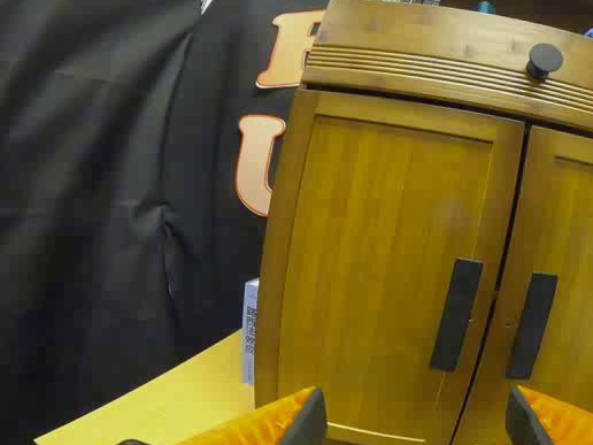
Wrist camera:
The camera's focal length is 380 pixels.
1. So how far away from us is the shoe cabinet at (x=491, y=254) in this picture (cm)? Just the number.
36.2
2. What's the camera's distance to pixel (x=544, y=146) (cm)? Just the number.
33.0
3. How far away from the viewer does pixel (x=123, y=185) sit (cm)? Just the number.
99.8
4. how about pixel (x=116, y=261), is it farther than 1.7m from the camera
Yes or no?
No.
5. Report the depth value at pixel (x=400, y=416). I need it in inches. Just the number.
16.2
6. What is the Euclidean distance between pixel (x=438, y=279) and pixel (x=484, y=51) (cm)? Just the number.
31.2
